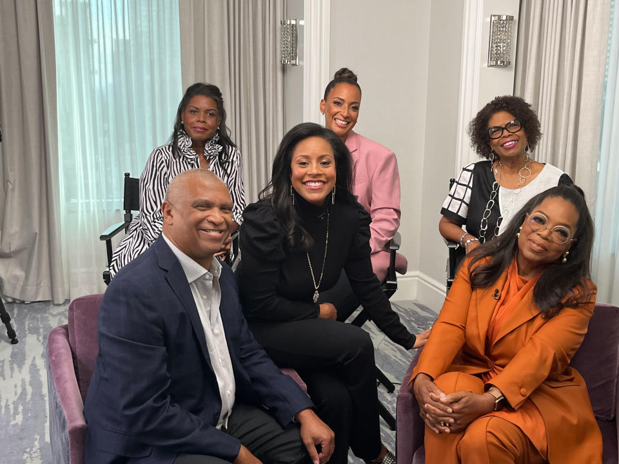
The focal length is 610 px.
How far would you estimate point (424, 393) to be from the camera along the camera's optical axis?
1.80 meters

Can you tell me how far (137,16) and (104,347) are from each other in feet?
10.3

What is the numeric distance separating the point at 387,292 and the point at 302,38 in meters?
1.92

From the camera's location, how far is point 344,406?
1.98 metres

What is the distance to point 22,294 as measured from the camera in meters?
4.19

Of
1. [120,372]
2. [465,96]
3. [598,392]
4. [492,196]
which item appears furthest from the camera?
[465,96]

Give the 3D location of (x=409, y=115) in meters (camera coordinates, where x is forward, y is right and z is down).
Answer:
(4.23, 0.69, -0.80)

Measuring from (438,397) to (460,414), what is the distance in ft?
0.25

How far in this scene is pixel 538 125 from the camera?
289cm

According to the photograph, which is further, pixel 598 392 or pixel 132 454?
pixel 598 392

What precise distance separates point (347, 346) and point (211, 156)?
159cm

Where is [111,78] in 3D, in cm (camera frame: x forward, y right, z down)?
(409, -132, -102)

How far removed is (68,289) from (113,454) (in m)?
3.10

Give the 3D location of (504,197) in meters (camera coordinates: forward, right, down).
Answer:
(2.84, 0.90, -0.16)

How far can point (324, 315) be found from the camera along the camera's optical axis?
217 centimetres

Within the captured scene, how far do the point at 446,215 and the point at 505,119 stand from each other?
531 millimetres

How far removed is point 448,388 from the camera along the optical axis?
181 cm

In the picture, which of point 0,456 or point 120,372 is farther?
point 0,456

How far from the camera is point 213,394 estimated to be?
168 cm

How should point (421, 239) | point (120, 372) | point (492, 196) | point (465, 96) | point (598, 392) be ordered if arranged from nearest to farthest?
point (120, 372) → point (598, 392) → point (492, 196) → point (465, 96) → point (421, 239)

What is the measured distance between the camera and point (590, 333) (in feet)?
6.56

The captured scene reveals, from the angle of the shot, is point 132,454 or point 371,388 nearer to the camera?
point 132,454

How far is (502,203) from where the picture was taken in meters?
2.84
